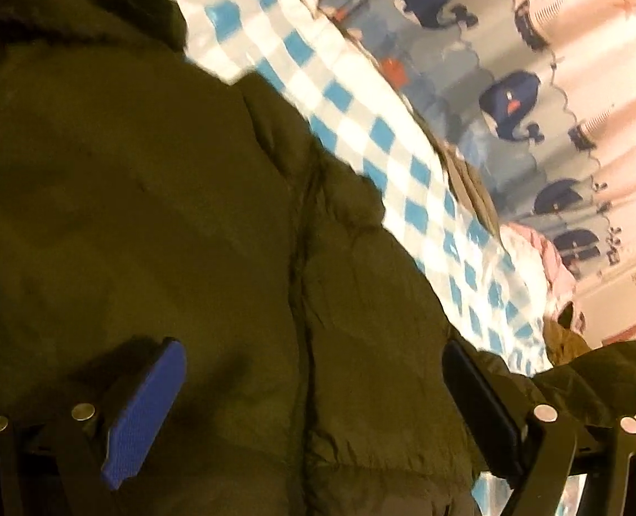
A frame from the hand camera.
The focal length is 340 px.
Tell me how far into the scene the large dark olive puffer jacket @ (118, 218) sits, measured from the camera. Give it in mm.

125 mm.

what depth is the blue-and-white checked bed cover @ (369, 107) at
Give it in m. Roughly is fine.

0.56 m.

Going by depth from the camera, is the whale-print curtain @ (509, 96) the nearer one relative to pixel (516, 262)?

Yep.

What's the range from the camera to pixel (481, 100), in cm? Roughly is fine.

78 cm.

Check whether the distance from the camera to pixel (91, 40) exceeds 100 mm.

Yep.

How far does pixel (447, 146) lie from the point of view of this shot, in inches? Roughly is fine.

33 in.

